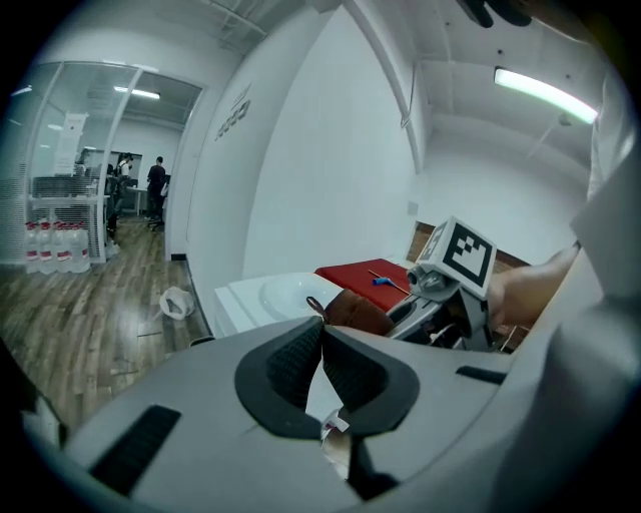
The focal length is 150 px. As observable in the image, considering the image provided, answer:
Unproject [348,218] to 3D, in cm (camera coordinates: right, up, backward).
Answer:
(15.3, 19.3, -83.6)

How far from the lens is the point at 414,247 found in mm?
2246

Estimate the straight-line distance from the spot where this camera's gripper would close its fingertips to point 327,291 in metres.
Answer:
0.211

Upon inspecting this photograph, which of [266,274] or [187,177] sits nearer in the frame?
[266,274]

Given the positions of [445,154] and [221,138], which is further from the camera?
[445,154]

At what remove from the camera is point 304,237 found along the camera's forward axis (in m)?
0.627

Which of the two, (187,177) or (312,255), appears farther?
(187,177)

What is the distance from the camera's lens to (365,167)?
2.604ft

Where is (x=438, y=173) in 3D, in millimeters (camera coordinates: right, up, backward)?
(1797, 1217, -1821)

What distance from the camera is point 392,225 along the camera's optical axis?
1.604 m

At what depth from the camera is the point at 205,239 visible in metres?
0.802

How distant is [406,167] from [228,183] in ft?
5.645

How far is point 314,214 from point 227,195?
37.8 centimetres

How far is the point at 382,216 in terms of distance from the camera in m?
1.262

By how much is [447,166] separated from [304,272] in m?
2.656

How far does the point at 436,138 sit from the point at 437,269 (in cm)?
304.5

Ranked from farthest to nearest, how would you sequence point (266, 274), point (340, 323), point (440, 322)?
point (266, 274) > point (340, 323) > point (440, 322)

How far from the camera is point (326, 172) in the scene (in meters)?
0.584

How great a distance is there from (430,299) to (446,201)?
2.537 meters

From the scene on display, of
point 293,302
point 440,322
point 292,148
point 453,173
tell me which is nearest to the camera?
point 440,322

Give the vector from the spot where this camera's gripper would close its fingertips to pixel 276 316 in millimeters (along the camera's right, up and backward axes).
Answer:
(-73, -41, -100)

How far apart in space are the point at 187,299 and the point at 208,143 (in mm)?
1440

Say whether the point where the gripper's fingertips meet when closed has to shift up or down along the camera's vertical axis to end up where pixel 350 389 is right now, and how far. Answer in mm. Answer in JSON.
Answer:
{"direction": "down", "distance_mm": 28}

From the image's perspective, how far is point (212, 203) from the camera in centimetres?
70.9

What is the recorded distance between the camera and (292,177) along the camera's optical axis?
0.477 m

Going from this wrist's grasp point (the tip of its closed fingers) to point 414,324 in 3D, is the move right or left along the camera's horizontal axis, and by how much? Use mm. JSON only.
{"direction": "right", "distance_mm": 81}

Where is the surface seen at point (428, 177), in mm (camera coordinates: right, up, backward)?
(1658, 1166, -1913)
